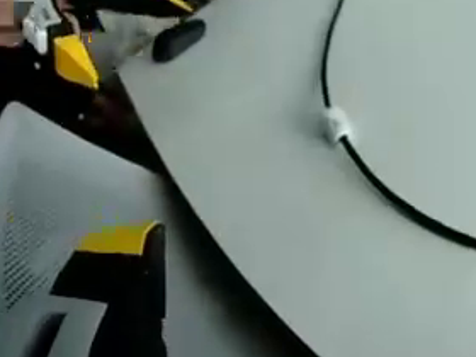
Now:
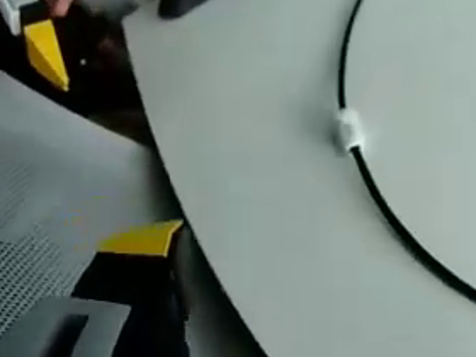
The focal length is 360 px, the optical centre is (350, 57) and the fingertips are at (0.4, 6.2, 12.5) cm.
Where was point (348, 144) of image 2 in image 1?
[337, 135]
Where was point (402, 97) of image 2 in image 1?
[380, 92]
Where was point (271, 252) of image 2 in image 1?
[281, 238]
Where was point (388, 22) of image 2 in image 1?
[361, 35]
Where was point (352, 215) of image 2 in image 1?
[348, 194]
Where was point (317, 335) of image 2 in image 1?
[333, 307]
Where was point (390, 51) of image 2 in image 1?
[365, 58]
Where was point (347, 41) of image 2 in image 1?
[326, 54]
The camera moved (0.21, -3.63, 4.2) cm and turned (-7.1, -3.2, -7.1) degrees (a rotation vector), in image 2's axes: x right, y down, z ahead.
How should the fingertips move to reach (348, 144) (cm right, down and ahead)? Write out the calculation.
Match in image 1: (337, 135)
Lens distortion: small
Corrected for the turn = (337, 135) rotated by (7.1, 3.2, 7.1) degrees = (351, 88)
Shift in y = 88 − 144 = -56 px
Pixels from centre = 88 − 57 = 31 px
Depth = (focal length × move down − pixels from centre × move ahead) / shift = (360 × (-3.63) − 31 × 4.2) / (-56) = (-1306.8 − 130.2) / (-56) = -1437 / (-56) = 25.7 cm
Right of the camera ≈ -0.1 cm
Down from the camera ≈ 6.4 cm
Offset = (right, down, depth) − fingertips = (-0.1, 6.4, 25.7) − (0.4, 6.2, 12.5) = (-0.5, 0.2, 13.2) cm
Is that point where the fingertips would close? no
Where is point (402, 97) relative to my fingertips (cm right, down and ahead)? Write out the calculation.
Match in image 1: (380, 92)
Lens distortion: small
Corrected for the turn = (380, 92) rotated by (7.1, 3.2, 7.1) degrees = (398, 52)
Shift in y = 52 − 97 = -45 px
Pixels from centre = 52 − 57 = -5 px
Depth = (focal length × move down − pixels from centre × move ahead) / shift = (360 × (-3.63) − (-5) × 4.2) / (-45) = (-1306.8 − (-21)) / (-45) = -1285.8 / (-45) = 28.6 cm
Right of the camera = (x − centre x) × depth / focal length = (402 − 350) × 28.6 / 360 = 4.1 cm
Down from the camera = (y − centre y) × depth / focal length = (97 − 57) × 28.6 / 360 = 3.2 cm
Offset = (right, down, depth) − fingertips = (4.1, 3.2, 28.6) − (0.4, 6.2, 12.5) = (3.7, -3.0, 16.1) cm
Is that point where the fingertips would close? no
